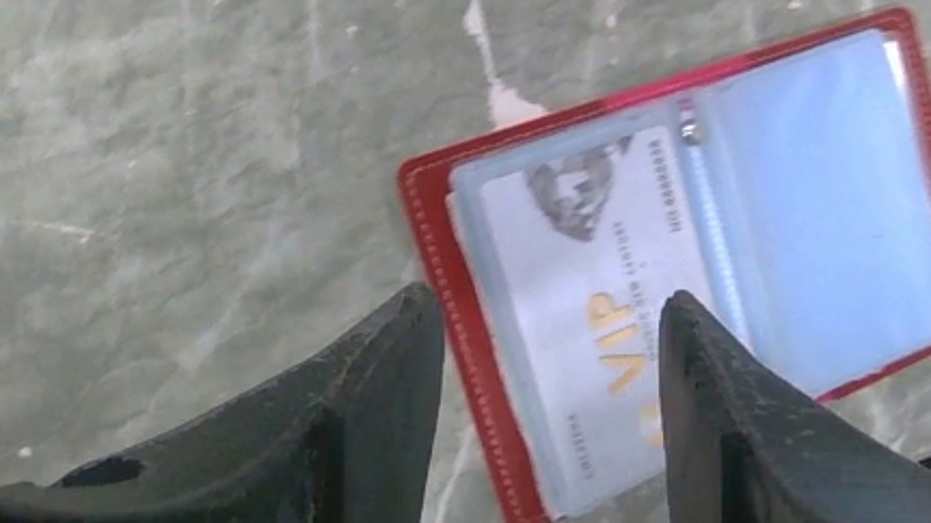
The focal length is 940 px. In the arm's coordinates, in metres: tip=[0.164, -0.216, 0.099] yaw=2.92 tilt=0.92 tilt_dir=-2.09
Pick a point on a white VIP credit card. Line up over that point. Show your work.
White VIP credit card: at (586, 217)
Going straight down, the gripper lands at: (434, 255)
Offset right in the image ≈ 0.037 m
Offset up in the image ≈ 0.010 m
Image right, in the arm's axes = (cos(yaw), sin(yaw)) = (cos(2.92), sin(2.92)) = (-0.976, 0.220)
Image up, in the arm's axes = (-sin(yaw), cos(yaw)) = (-0.220, -0.976)
Move = offset right × image right + offset up × image up = 0.037 × (-0.976, 0.220) + 0.010 × (-0.220, -0.976) = (-0.038, -0.002) m
New position = tip + move = (0.164, -0.216) + (-0.038, -0.002) = (0.126, -0.218) m
Distance to move = √((-0.038)² + (-0.002)²) = 0.038 m
Lined up already (within 0.02 m)? 0.038 ≥ 0.02, so no
